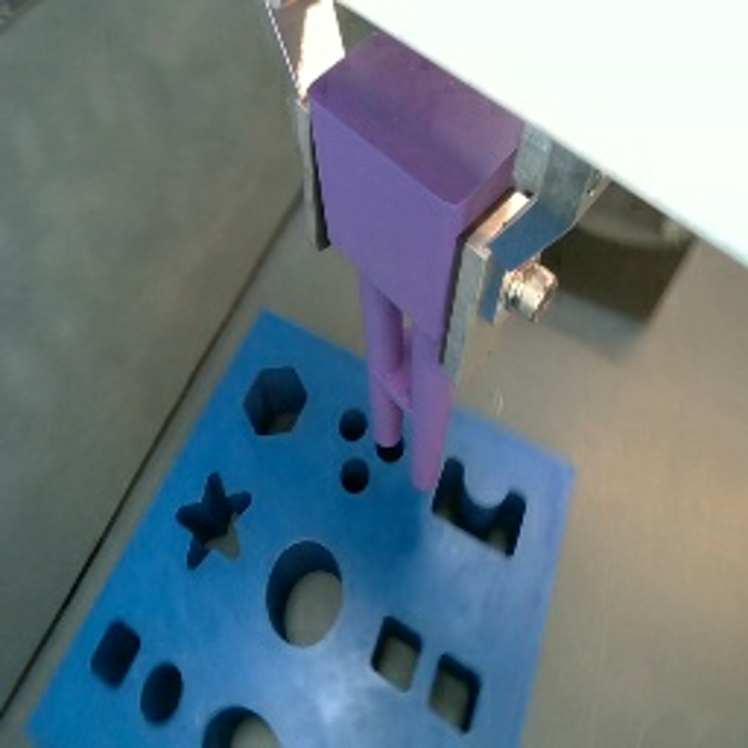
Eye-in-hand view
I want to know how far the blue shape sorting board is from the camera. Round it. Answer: Approx. 24 centimeters.
